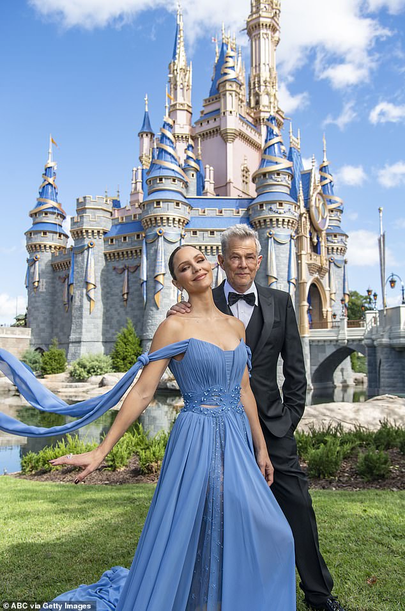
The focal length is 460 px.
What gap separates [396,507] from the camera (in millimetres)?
4418

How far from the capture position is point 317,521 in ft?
13.2

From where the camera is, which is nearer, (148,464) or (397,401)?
(148,464)

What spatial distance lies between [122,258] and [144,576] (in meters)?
29.4

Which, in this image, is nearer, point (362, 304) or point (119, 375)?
point (119, 375)

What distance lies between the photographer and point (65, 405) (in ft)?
7.66

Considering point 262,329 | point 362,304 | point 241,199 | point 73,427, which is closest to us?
point 73,427

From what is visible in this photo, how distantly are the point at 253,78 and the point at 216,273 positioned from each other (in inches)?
849

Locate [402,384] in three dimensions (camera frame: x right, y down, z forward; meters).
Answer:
(7.91, 3.10, 18.23)

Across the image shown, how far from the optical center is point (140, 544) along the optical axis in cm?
216

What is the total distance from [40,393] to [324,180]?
4095 cm

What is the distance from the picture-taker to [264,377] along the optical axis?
9.31ft

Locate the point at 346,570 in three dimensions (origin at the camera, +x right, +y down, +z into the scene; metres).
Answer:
(0.97, 1.78, 3.11)

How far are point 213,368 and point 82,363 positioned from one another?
25.6m

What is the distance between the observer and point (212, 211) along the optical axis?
29750 millimetres

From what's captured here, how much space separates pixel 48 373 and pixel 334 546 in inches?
1047

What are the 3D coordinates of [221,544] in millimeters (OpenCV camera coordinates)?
(88, 1078, 2082)

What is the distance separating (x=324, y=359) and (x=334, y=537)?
1025 inches

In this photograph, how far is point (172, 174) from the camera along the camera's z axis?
27.9 m

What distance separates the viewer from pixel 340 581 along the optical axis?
297 cm

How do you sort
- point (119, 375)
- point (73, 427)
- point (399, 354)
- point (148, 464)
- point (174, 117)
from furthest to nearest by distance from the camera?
point (174, 117)
point (119, 375)
point (399, 354)
point (148, 464)
point (73, 427)

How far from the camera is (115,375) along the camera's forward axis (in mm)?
23906
